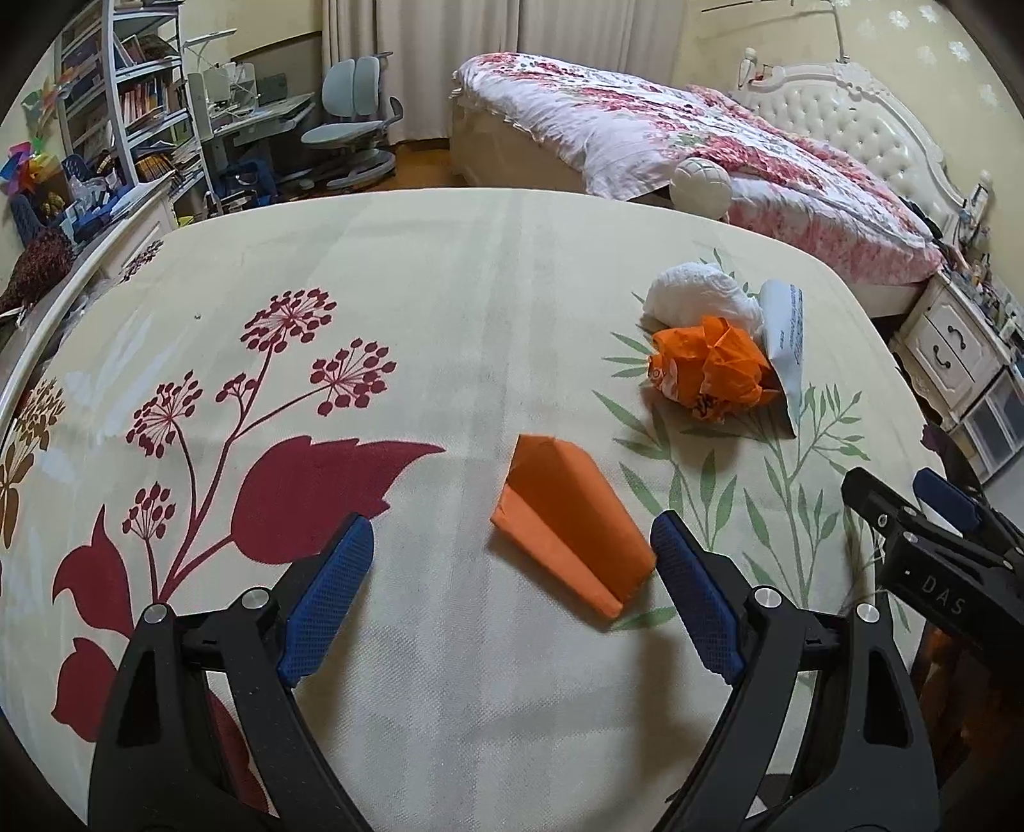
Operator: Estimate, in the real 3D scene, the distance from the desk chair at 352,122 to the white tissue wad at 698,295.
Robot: 2.488 m
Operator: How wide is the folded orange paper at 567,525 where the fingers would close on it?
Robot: 0.032 m
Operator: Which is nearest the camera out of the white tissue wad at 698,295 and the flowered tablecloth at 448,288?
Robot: the white tissue wad
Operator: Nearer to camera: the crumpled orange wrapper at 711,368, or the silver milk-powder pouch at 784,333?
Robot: the crumpled orange wrapper
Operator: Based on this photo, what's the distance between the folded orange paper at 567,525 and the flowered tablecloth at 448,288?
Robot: 0.143 m
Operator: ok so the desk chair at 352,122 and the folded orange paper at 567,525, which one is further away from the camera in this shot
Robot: the desk chair
